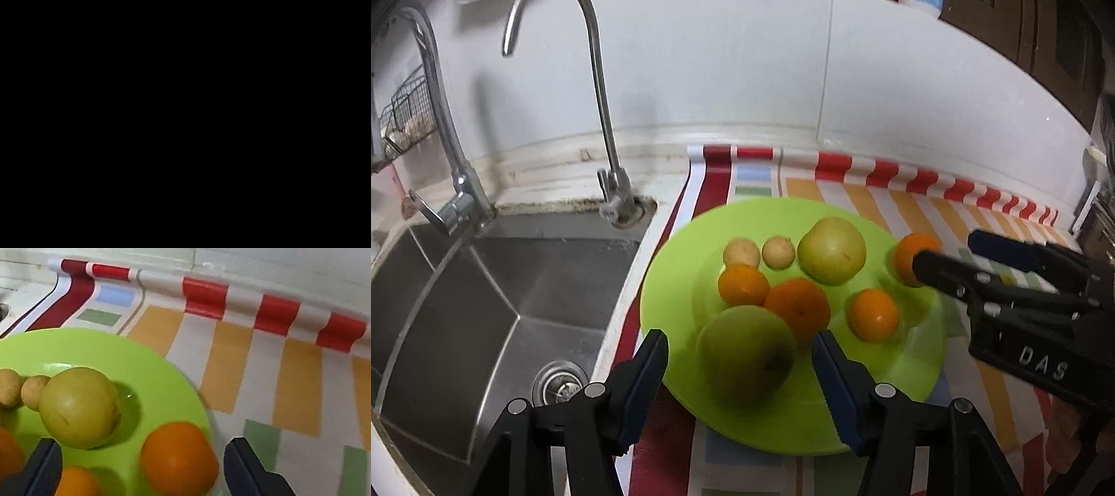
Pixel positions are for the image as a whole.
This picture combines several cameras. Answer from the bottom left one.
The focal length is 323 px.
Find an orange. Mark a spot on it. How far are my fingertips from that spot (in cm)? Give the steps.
Where the fingertips would meet: pixel (145, 445), depth ≈ 12.9 cm
Orange: pixel (179, 460), depth ≈ 15.1 cm
Forward = object depth − fingertip depth = 15.1 − 12.9 = 2.2 cm
Right of the fingertips ≈ 1.7 cm
Down from the fingertips ≈ 1.4 cm
Total distance = √(forward² + right² + down²) = √(2.2² + 1.7² + 1.4²) = 3.1 cm
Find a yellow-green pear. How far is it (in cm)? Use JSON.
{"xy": [80, 407], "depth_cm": 17.5}
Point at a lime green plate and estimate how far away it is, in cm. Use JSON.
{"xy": [118, 357], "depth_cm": 24.7}
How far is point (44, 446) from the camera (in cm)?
10.8
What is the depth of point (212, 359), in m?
0.265
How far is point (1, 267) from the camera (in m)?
0.393
